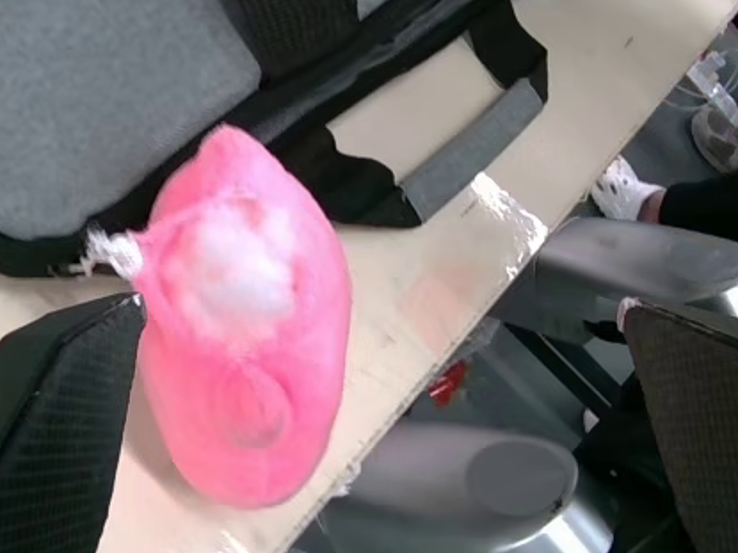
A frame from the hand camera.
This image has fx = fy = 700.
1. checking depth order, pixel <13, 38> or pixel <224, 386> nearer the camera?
pixel <224, 386>
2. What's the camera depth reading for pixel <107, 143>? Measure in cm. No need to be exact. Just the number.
20
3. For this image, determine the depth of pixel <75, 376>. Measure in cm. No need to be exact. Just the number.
8
